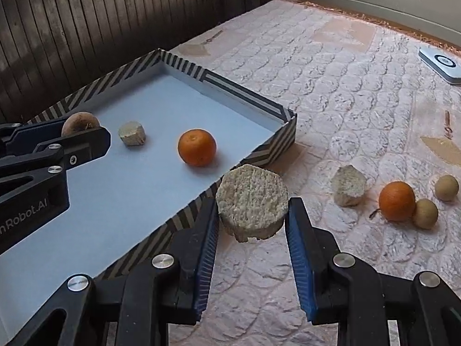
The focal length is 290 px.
The z-distance from the camera to the rough pale disc is 4.4 inches.
To fit around the rough pale disc, the fingers should spread 1.1 inches.
Judging by eye, the quilted bed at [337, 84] is 14.0 inches from the camera.
